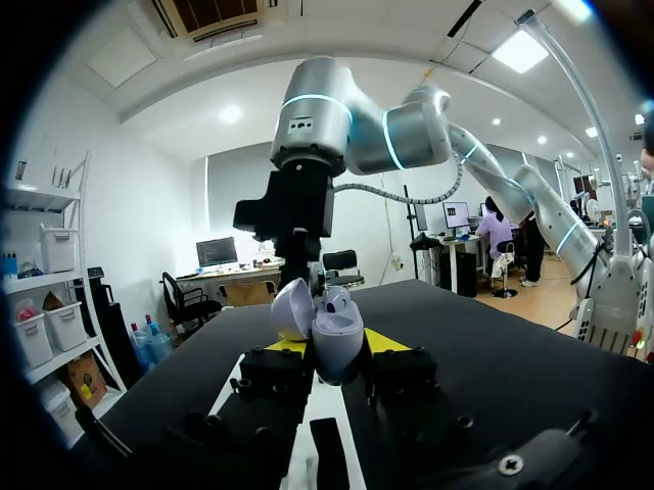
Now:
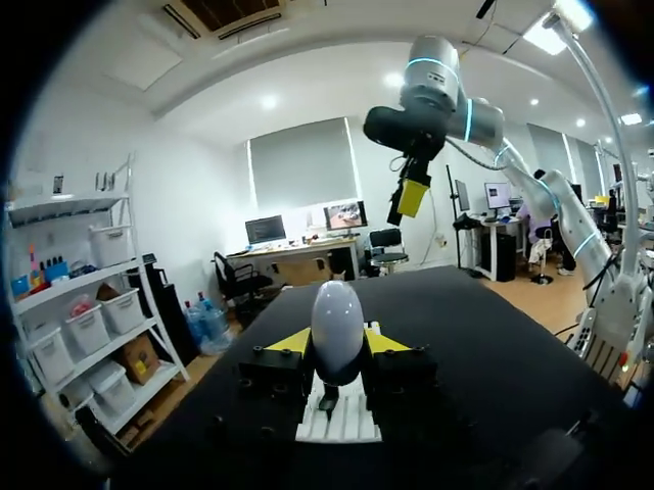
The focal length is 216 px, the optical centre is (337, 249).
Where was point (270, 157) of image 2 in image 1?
[227, 176]
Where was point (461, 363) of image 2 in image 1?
[459, 389]
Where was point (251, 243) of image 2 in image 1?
[202, 266]
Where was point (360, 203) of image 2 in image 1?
hidden
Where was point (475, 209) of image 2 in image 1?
[433, 229]
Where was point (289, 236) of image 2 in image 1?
[241, 259]
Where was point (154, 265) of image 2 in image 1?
[102, 280]
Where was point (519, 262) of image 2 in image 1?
[480, 279]
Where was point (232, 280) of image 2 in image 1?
[181, 303]
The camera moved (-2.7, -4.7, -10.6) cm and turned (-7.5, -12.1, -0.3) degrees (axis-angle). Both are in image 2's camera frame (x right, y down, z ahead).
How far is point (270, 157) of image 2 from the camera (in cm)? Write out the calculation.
Match in image 1: (227, 176)
Lens distortion: too large to triangulate
Estimated depth ≈ 293.5 cm
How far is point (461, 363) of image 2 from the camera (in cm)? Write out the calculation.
Match in image 1: (459, 389)
Lens distortion: too large to triangulate
Estimated depth ≈ 26.4 cm
